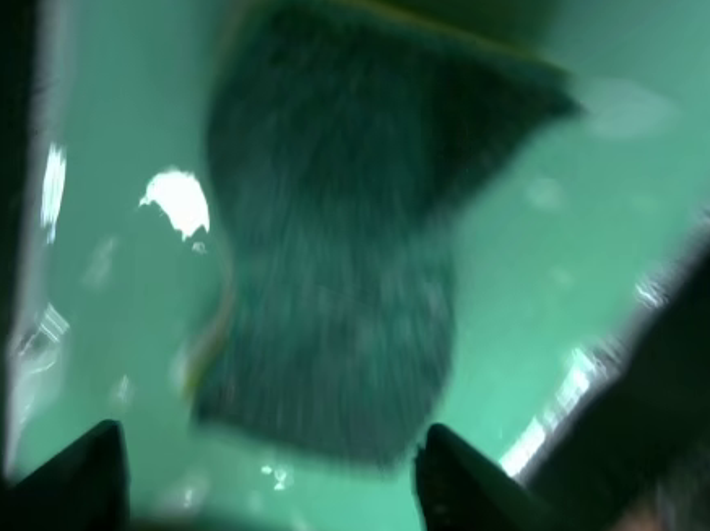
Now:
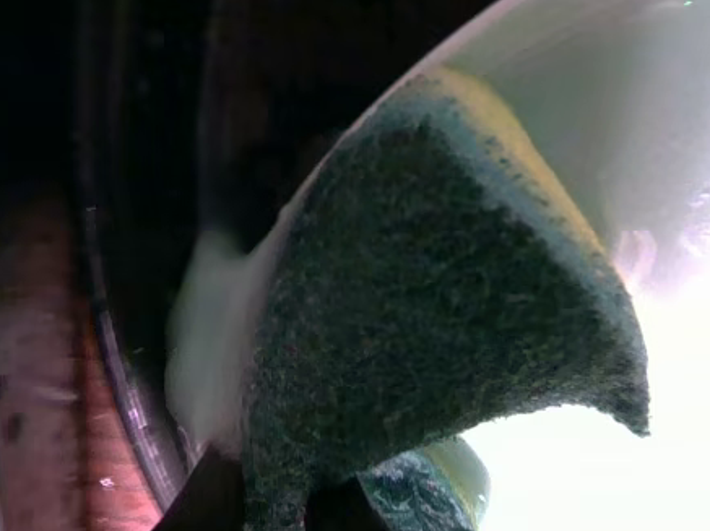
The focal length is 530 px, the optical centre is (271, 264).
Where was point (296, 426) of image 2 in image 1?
moved
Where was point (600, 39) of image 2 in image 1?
out of view
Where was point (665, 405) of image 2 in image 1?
out of view
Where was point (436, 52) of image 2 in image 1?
out of view
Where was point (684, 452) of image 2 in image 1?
out of view
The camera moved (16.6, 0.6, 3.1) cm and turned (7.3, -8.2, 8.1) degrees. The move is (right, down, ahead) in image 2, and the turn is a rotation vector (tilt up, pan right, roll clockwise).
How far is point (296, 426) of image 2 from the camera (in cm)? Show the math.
Same point in image 1: it moved, so can't triangulate
Depth ≈ 7.8 cm
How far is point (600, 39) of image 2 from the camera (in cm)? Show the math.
Same point in image 1: out of view, so can't triangulate
Depth ≈ 8.4 cm
